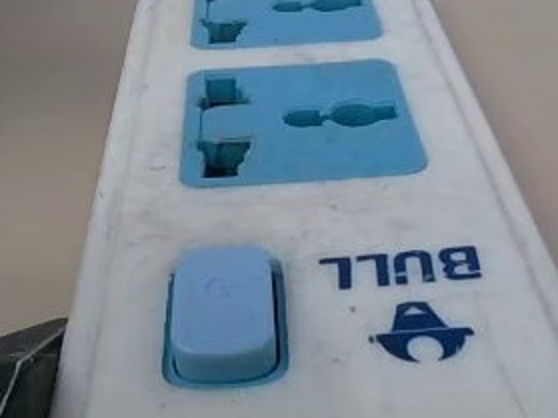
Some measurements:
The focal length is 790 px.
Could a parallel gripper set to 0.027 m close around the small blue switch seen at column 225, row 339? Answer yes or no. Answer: yes
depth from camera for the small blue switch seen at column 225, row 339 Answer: Maybe 0.078 m.
